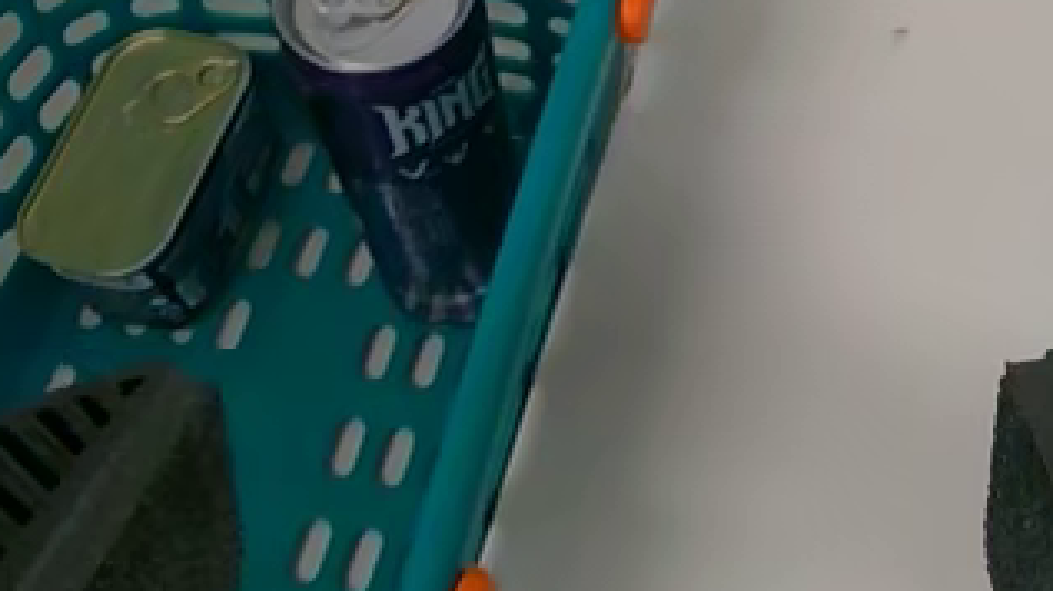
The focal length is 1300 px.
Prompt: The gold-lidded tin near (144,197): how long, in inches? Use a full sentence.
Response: Lengthwise, the gold-lidded tin near (144,197) comes in at around 4.1 inches.

